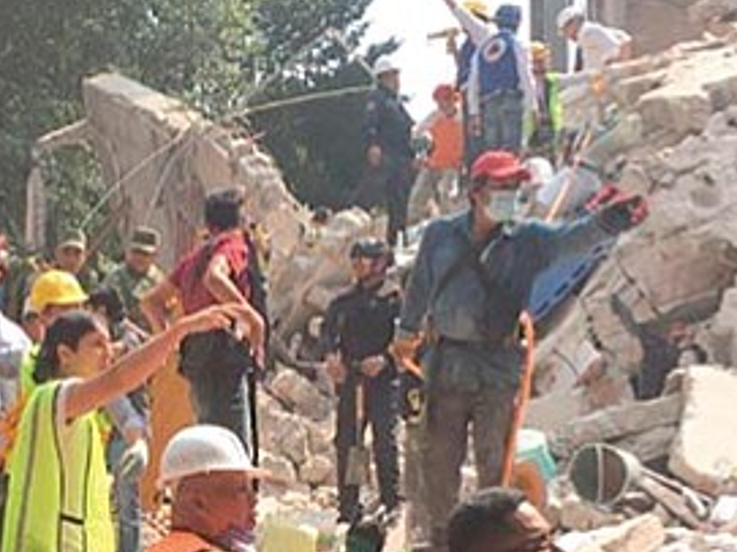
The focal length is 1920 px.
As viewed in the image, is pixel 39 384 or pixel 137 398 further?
pixel 137 398

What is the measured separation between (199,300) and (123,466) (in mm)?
845

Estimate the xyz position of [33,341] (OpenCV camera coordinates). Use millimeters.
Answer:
(-1514, 296, 8609)

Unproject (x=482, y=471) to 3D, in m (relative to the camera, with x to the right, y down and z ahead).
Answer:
(0.42, 0.72, 7.14)

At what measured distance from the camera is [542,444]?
348 inches

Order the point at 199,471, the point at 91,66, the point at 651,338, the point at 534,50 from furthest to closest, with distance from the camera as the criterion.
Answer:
the point at 91,66
the point at 534,50
the point at 651,338
the point at 199,471

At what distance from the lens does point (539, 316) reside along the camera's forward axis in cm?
1149

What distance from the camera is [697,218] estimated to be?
453 inches

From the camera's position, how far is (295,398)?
42.4 feet

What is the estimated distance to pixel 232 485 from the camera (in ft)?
12.9

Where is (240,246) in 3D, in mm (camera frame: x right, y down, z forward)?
(-527, -123, 7900)

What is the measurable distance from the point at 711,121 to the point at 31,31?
16.0 m

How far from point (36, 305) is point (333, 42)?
24.5 metres

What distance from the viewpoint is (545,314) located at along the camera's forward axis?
452 inches

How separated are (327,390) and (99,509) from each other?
24.1ft

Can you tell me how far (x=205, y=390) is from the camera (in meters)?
7.48

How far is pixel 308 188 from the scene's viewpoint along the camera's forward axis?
28.3m

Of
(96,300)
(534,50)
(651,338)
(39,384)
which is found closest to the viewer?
(39,384)

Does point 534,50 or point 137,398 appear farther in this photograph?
point 534,50

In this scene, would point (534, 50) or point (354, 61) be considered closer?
point (534, 50)

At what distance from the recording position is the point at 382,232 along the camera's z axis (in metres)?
14.2

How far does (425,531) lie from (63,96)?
19900 mm

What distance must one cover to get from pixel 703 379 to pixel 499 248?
10.6ft
